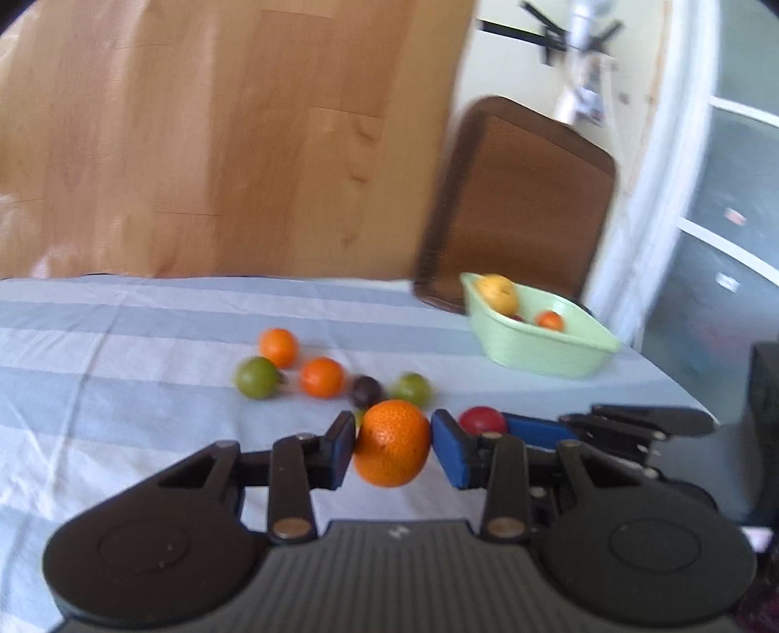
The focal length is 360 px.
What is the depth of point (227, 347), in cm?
27.8
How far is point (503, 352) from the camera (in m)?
0.359
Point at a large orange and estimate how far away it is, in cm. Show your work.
Pixel: (392, 443)
Edge pixels: (384, 487), (403, 400)
Apparent size = sqrt((403 - 384)^2 + (487 - 400)^2) = 89 px
Real size: about 3.7 cm
Depth = focal length * real size / apparent size = 360 * 3.7 / 89 = 15.0 cm
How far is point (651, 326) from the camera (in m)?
0.600
